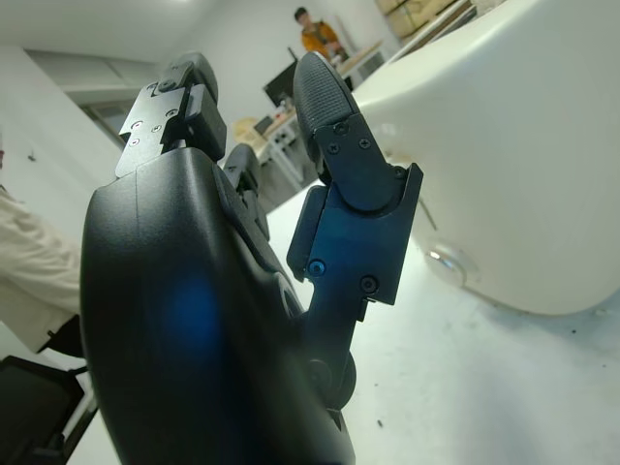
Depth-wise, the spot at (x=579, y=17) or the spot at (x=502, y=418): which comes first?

spot at (x=579, y=17)

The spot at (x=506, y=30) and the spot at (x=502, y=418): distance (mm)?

158

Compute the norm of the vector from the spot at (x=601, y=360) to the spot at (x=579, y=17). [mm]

136

